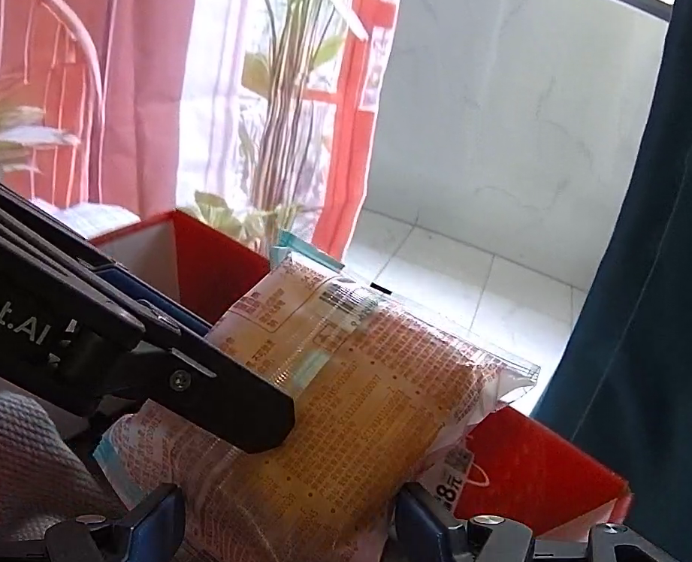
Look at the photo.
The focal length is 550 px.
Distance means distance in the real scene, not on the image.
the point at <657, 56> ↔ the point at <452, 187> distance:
88 cm
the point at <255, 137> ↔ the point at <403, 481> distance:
72 cm
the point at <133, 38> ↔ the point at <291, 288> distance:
54 cm
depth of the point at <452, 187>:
198 cm
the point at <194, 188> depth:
76 cm
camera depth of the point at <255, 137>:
79 cm
